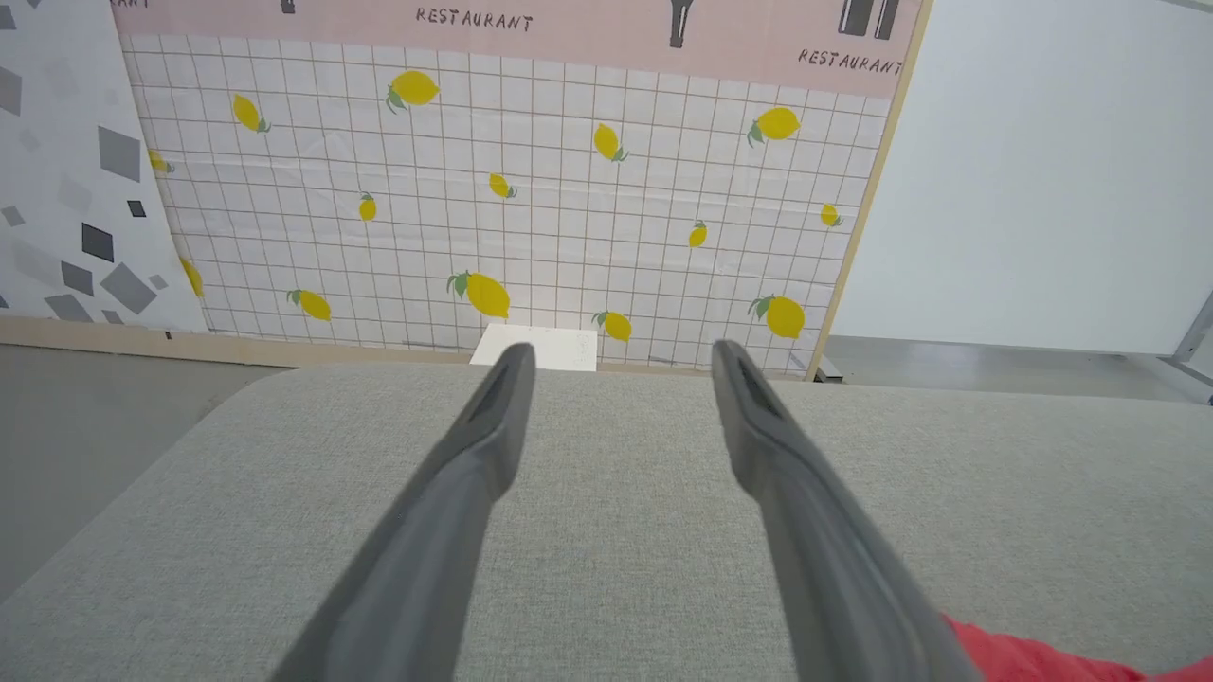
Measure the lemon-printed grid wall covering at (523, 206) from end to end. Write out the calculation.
Actual span ~ 125.9 cm
Endpoints: (160, 182), (852, 228)
Span in the image = sqrt((852 - 160)**2 + (228 - 182)**2) = 694 px
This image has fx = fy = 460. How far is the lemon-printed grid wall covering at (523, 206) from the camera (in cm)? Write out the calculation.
Depth = focal length * actual span / span in the image = 460 * 125.9 / 694 = 83.4 cm
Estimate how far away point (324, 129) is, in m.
0.77
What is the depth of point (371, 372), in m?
0.42
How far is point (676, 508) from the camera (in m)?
0.28
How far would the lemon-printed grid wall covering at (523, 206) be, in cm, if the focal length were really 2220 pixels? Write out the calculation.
Depth = focal length * actual span / span in the image = 2220 * 125.9 / 694 = 402.7 cm
